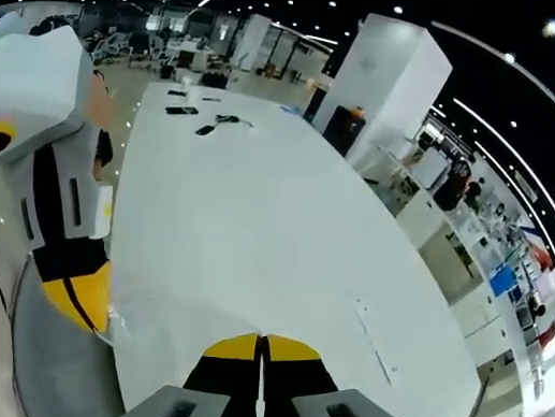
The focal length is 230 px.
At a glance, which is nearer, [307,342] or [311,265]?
[307,342]

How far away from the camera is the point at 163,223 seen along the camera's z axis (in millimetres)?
498

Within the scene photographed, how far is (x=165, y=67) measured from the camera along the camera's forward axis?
13.416 ft

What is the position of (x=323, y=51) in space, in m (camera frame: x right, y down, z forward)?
(1.436, -4.644, 5.417)

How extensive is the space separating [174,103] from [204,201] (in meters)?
0.787

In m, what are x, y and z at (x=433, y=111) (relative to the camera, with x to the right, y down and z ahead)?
(4.128, -2.621, 4.548)

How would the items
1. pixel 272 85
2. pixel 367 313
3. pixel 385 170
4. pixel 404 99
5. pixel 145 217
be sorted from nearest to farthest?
pixel 145 217
pixel 367 313
pixel 404 99
pixel 385 170
pixel 272 85

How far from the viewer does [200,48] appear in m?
4.301

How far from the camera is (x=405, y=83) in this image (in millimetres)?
2291

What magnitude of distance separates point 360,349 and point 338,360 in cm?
7.7

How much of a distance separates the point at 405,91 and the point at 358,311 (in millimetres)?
3002

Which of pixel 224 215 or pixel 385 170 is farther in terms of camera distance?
pixel 385 170

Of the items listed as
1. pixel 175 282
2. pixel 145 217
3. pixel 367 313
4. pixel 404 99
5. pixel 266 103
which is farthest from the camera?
pixel 404 99

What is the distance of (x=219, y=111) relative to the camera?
116.5 centimetres

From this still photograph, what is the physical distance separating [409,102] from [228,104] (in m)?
2.602

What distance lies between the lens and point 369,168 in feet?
10.127

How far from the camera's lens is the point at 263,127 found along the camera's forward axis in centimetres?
121.8

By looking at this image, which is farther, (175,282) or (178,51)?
(178,51)

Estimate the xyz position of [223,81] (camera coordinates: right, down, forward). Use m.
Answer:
(-1.100, -2.785, 4.270)

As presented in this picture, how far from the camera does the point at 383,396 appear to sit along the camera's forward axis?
1.213 ft

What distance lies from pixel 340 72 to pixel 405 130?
51.87 inches

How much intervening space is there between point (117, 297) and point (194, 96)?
1286 millimetres

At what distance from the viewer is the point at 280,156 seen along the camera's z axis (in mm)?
1012
